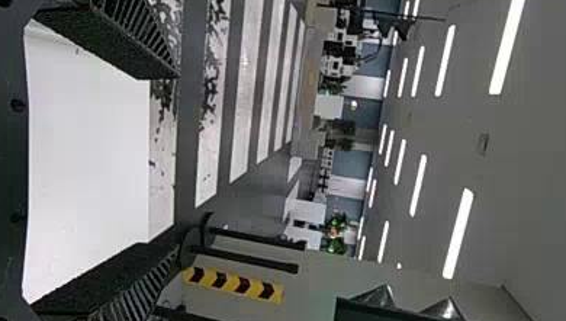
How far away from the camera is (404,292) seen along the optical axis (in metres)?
2.533

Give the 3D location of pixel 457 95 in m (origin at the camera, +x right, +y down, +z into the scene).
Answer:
(2.716, -1.016, 4.784)

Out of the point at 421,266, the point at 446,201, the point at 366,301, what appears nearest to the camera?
the point at 366,301

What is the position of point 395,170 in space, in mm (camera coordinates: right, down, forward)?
(3172, 286, 8773)

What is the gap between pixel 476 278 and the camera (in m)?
3.250

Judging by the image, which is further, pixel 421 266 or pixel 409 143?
pixel 409 143

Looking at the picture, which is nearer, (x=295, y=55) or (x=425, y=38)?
(x=295, y=55)

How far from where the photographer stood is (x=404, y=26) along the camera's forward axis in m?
5.695

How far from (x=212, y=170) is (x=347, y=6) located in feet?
19.680

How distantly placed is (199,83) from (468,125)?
3626 mm

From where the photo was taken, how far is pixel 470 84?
4281 mm

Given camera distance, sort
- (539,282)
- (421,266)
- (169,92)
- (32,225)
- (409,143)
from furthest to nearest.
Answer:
(409,143)
(421,266)
(539,282)
(169,92)
(32,225)

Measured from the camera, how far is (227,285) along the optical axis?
2.399 metres

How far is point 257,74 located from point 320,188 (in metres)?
11.578

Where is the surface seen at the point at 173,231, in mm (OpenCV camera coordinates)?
(-774, 504, 2244)

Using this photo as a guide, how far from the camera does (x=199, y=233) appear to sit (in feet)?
8.540

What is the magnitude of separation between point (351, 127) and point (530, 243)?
38.434 ft

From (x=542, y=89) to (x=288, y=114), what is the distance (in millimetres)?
3732

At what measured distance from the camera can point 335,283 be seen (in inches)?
100.56

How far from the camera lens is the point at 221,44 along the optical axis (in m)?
2.507

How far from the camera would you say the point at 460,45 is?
5011 mm

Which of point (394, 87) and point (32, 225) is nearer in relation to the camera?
point (32, 225)

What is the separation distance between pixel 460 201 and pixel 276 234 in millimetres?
3791
